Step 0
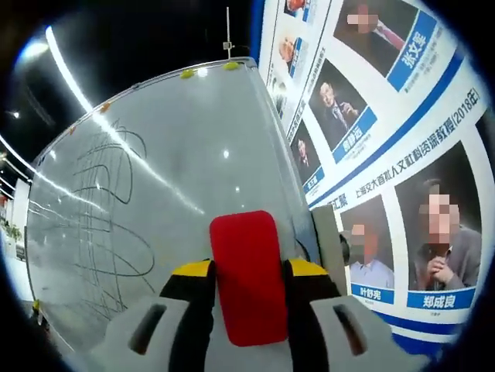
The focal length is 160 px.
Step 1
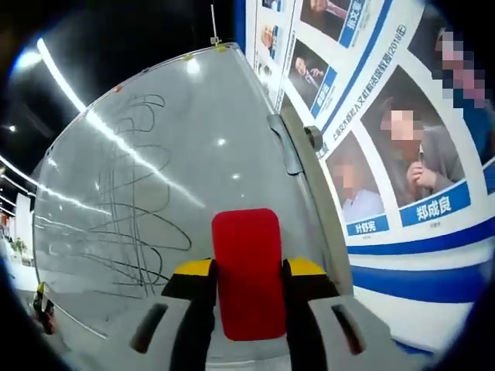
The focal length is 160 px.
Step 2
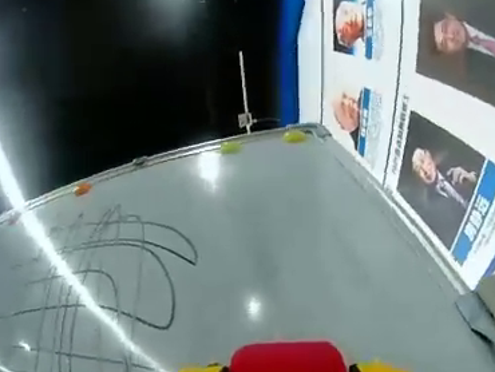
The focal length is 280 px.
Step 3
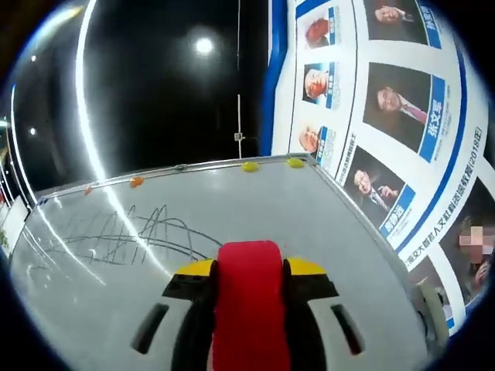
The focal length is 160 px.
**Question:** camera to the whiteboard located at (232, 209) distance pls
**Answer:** 19.0 centimeters

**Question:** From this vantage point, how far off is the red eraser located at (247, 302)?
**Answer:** 8.0 centimeters

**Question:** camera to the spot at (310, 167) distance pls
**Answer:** 27.0 centimeters

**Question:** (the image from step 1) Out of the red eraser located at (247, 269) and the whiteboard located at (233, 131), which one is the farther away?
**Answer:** the whiteboard

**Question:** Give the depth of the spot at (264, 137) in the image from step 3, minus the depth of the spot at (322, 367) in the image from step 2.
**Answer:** 123.8 centimeters

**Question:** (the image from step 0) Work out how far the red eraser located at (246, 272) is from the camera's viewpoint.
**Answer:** 10.4 centimeters

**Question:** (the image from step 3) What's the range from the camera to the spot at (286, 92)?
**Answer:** 82.0 centimeters

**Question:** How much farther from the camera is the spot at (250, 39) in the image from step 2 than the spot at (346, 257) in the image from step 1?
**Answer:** 146.4 centimeters

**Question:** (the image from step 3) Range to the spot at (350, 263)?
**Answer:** 12.0 centimeters

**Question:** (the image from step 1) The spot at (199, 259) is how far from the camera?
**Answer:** 14.8 centimeters

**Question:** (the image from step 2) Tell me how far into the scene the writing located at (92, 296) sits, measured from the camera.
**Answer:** 17.7 centimeters

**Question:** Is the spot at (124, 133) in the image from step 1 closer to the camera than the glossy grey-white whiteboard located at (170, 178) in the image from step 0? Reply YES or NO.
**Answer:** NO

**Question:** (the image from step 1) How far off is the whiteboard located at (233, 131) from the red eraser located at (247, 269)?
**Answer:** 16.0 centimeters

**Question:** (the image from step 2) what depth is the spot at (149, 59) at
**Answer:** 156.6 centimeters

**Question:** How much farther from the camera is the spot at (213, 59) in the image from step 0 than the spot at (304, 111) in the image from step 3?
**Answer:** 67.2 centimeters

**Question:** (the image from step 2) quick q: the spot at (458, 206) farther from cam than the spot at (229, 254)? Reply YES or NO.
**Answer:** YES

